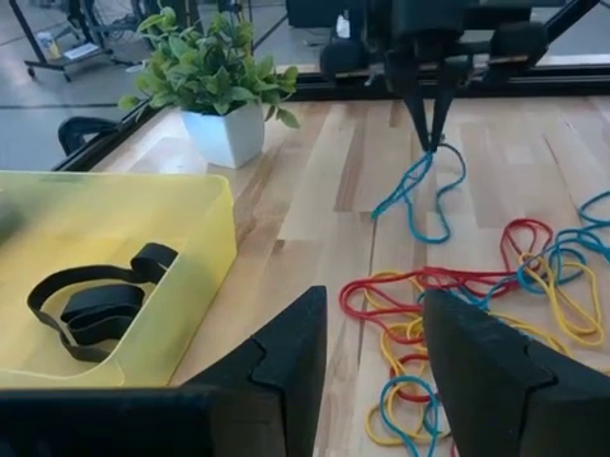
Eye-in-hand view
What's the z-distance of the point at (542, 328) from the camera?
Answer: 25.5 cm
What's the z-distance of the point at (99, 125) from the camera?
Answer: 55.7 cm
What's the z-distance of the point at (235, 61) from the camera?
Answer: 41.1 cm
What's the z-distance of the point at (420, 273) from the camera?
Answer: 30.6 cm
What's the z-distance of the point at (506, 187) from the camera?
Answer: 38.3 cm
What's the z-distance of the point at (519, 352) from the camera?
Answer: 6.6 cm
